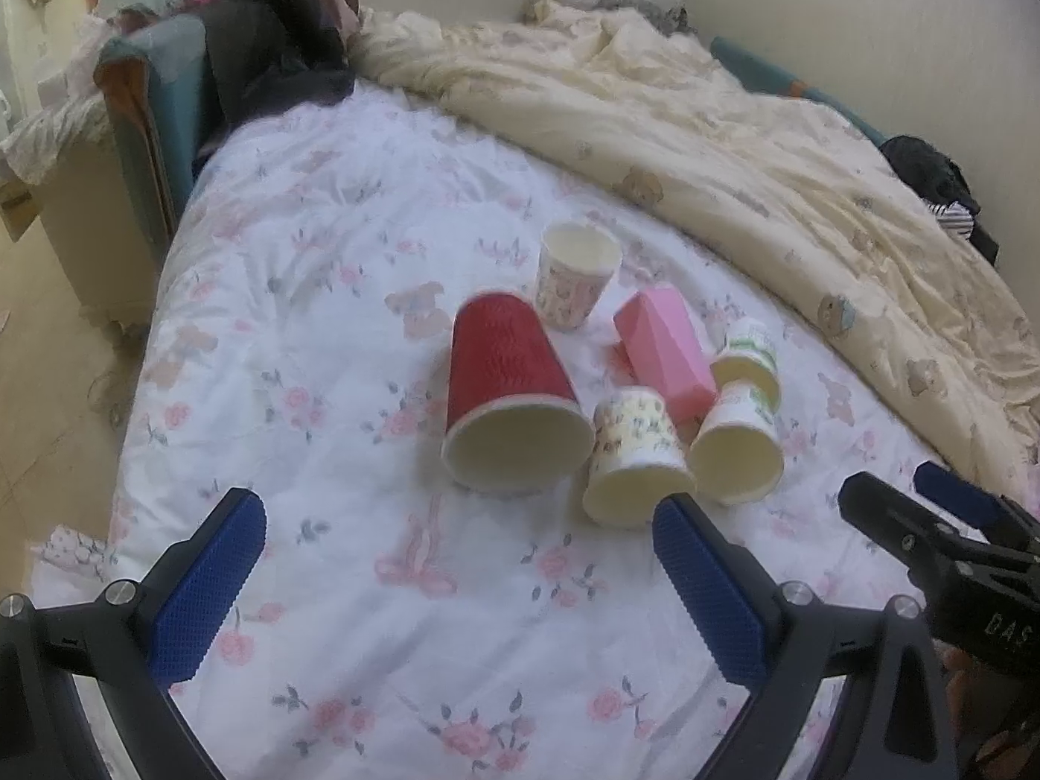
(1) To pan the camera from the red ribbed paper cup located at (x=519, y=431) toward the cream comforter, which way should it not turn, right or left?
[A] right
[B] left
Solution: B
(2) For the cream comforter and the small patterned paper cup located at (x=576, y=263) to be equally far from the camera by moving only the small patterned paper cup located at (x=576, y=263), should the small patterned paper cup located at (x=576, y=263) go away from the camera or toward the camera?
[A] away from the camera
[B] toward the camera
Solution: A
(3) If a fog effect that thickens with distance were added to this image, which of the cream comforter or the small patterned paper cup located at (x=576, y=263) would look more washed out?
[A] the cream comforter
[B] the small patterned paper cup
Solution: A
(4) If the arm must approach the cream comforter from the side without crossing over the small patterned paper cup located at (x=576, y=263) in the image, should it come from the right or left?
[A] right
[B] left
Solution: A
